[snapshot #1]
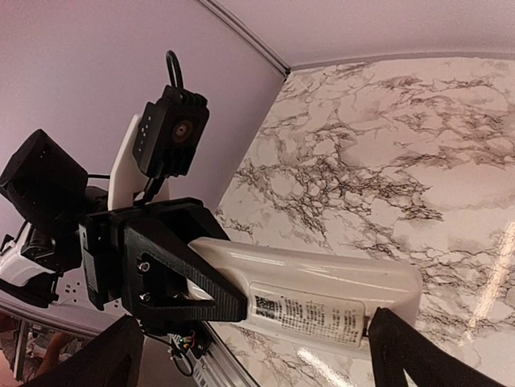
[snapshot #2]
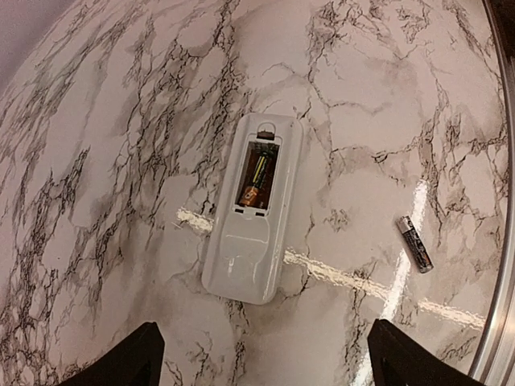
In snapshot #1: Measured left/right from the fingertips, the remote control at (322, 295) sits 1.1 inches to the right.
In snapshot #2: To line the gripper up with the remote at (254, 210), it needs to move 0.3 inches to the left.
